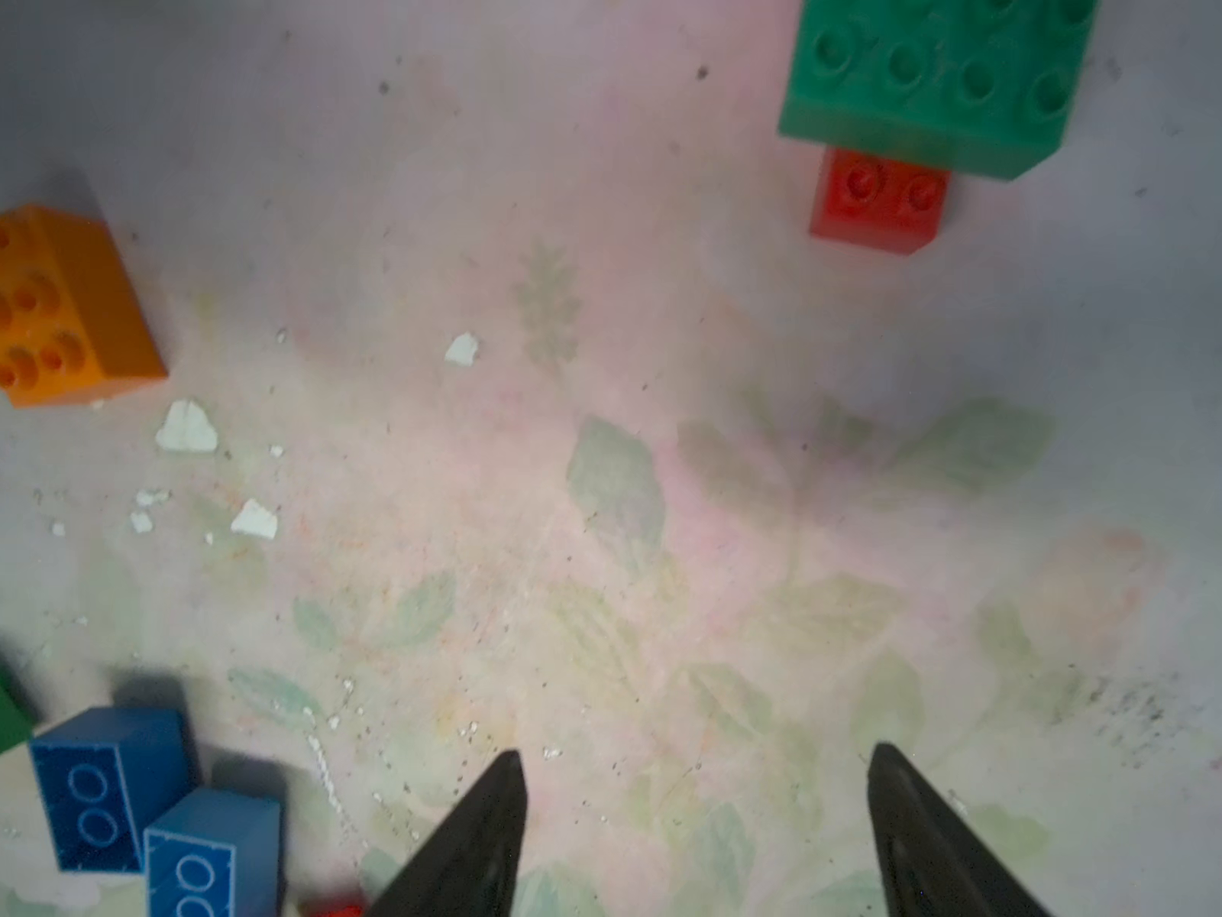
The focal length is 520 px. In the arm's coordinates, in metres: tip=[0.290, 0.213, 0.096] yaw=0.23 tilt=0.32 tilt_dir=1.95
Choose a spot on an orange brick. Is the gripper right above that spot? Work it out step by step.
Orange brick: at (93, 329)
Going straight down, the gripper lands at: (699, 592)
Error right in the image ≈ -0.179 m
Error up in the image ≈ 0.081 m
Image right, in the arm's axes = (cos(yaw), sin(yaw)) = (cos(0.23), sin(0.23)) = (0.974, 0.228)
Image up, in the arm's axes = (-sin(yaw), cos(yaw)) = (-0.228, 0.974)
Move = error right * image right + error up * image up = -0.179 * (0.974, 0.228) + 0.081 * (-0.228, 0.974) = (-0.193, 0.038) m
New position = tip + move = (0.290, 0.213) + (-0.193, 0.038) = (0.097, 0.251) m
Distance to move = sqrt((-0.193)^2 + 0.038^2) = 0.197 m
Lined up (within 0.02 m)? 0.197 >= 0.02, so no
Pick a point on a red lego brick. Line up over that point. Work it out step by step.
Red lego brick: at (877, 199)
Going straight down, the gripper lands at: (699, 592)
Error right in the image ≈ 0.048 m
Error up in the image ≈ 0.112 m
Image right, in the arm's axes = (cos(yaw), sin(yaw)) = (cos(0.23), sin(0.23)) = (0.974, 0.228)
Image up, in the arm's axes = (-sin(yaw), cos(yaw)) = (-0.228, 0.974)
Move = error right * image right + error up * image up = 0.048 * (0.974, 0.228) + 0.112 * (-0.228, 0.974) = (0.021, 0.120) m
New position = tip + move = (0.290, 0.213) + (0.021, 0.120) = (0.311, 0.333) m
Distance to move = sqrt(0.021^2 + 0.120^2) = 0.122 m
Already lined up (within 0.02 m)? 0.122 >= 0.02, so no
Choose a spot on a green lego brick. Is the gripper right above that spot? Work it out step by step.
Green lego brick: at (939, 84)
Going straight down, the gripper lands at: (699, 592)
Error right in the image ≈ 0.055 m
Error up in the image ≈ 0.129 m
Image right, in the arm's axes = (cos(yaw), sin(yaw)) = (cos(0.23), sin(0.23)) = (0.974, 0.228)
Image up, in the arm's axes = (-sin(yaw), cos(yaw)) = (-0.228, 0.974)
Move = error right * image right + error up * image up = 0.055 * (0.974, 0.228) + 0.129 * (-0.228, 0.974) = (0.024, 0.138) m
New position = tip + move = (0.290, 0.213) + (0.024, 0.138) = (0.314, 0.351) m
Distance to move = sqrt(0.024^2 + 0.138^2) = 0.140 m
Lined up (within 0.02 m)? 0.140 >= 0.02, so no
